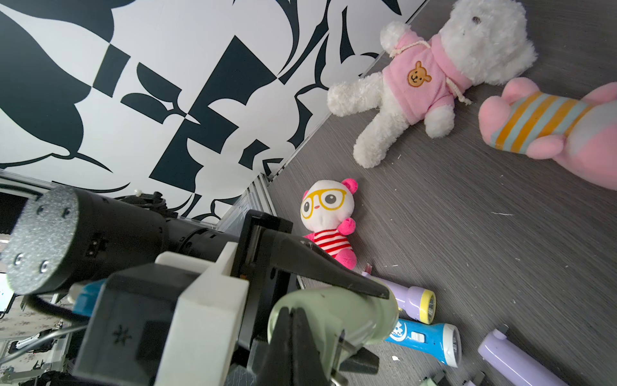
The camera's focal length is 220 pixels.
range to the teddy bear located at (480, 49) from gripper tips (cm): 44
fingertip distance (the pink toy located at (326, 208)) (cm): 35
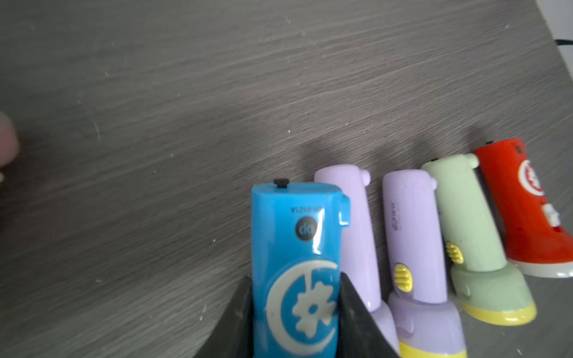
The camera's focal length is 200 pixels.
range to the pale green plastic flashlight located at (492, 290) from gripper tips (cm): 16
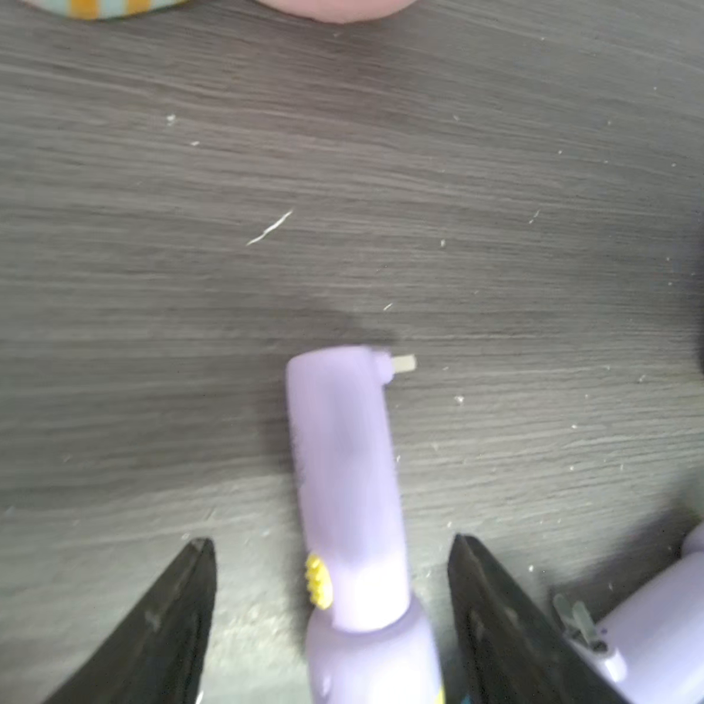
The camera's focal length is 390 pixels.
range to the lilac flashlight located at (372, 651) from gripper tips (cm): 5
